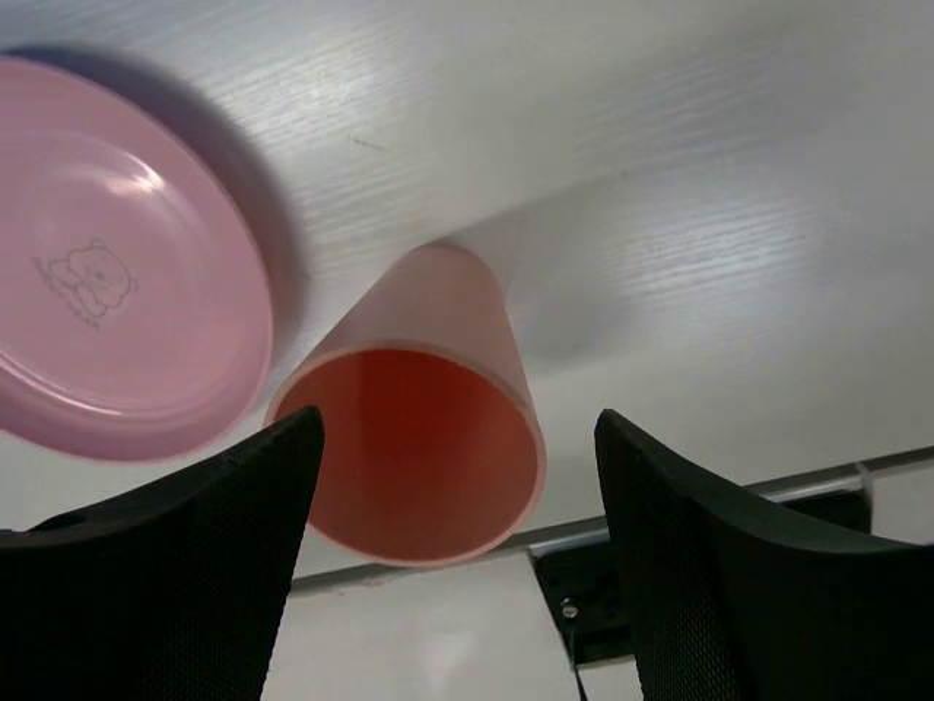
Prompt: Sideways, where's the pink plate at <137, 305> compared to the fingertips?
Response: Roughly 169 millimetres left for the pink plate at <137, 305>.

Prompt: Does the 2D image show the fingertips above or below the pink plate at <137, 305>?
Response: The fingertips appear below the pink plate at <137, 305> in the 2D image.

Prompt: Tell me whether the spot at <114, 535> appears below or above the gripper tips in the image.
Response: The spot at <114, 535> appears below the gripper tips in the image.

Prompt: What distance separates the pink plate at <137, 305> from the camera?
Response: The depth is 289 millimetres.

